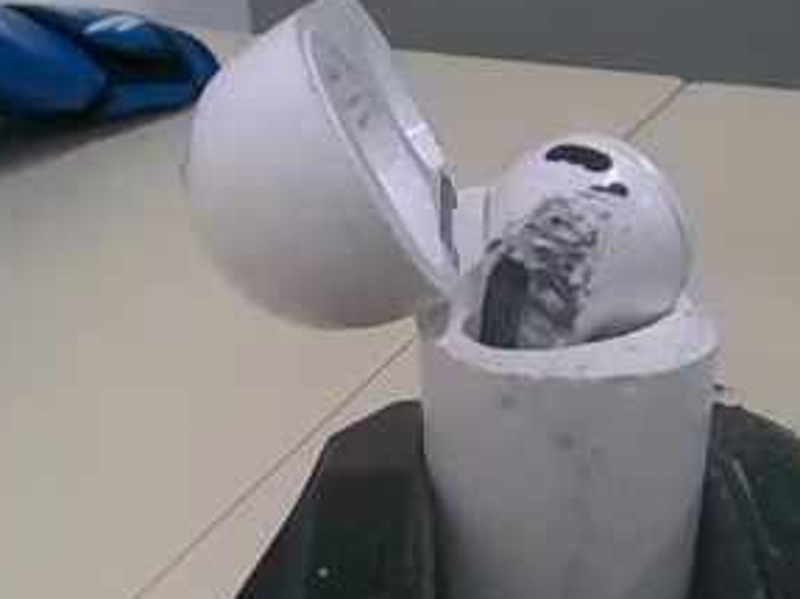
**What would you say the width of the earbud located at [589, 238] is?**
1.4 cm

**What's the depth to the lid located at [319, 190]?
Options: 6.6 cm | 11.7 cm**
6.6 cm

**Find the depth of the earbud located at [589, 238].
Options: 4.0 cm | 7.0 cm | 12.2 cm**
7.0 cm

